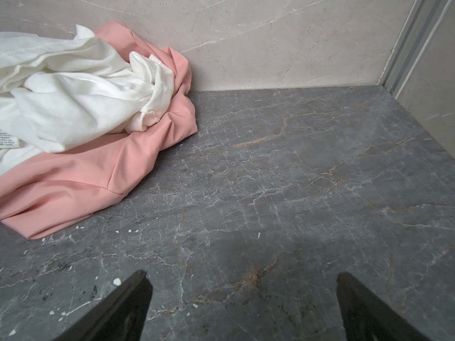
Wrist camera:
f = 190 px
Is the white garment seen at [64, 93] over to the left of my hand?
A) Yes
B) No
A)
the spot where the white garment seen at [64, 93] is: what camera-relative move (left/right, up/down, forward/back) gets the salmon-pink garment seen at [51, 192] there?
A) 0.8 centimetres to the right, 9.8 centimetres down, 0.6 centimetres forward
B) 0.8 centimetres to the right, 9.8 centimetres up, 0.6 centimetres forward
B)
